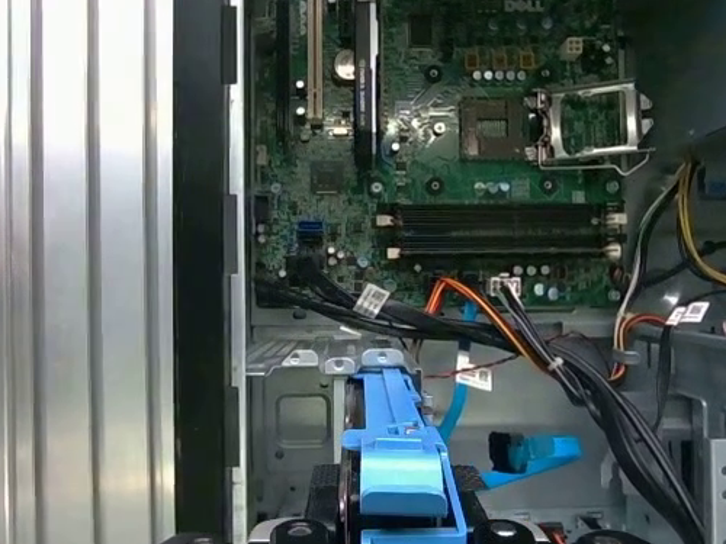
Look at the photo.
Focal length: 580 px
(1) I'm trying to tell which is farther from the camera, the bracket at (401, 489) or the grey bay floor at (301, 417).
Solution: The grey bay floor
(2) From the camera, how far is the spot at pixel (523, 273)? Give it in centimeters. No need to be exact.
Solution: ~37 centimetres
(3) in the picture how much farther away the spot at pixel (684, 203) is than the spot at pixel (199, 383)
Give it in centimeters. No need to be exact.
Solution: ~14 centimetres
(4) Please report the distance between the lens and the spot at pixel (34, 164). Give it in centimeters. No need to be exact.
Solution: ~39 centimetres
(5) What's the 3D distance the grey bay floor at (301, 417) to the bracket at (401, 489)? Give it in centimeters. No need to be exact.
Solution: ~28 centimetres
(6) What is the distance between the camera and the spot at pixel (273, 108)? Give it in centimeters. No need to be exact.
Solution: ~38 centimetres
